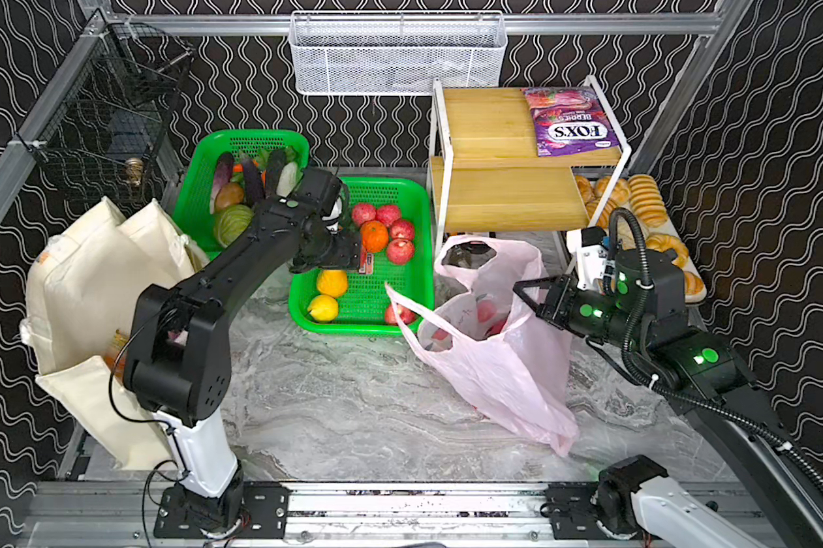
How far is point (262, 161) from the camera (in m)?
1.178
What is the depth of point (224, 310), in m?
0.508
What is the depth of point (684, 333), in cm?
55.0
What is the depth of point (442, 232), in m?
0.916
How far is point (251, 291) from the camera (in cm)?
57.5
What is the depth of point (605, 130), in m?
0.792
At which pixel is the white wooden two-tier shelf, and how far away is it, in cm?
(502, 162), 79.0 cm
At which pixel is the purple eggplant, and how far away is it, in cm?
(224, 171), 117.3 cm
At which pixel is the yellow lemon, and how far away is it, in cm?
(323, 307), 92.9 cm
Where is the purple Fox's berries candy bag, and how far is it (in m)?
(567, 121), 0.798 m
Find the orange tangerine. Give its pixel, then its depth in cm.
(375, 233), 103.0 cm
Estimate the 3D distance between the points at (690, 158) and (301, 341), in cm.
91.7
